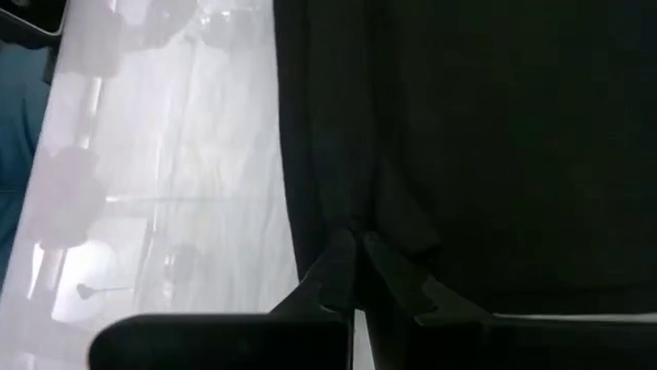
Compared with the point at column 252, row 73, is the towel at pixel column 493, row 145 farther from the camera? no
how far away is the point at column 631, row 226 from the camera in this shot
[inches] I'd estimate 4.0 in.
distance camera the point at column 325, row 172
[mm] I'd estimate 128 mm.
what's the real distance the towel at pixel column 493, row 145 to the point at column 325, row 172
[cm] Around 6.0 cm.
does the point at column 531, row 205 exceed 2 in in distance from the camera yes
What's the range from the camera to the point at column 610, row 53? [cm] Its depth is about 11.1 cm.
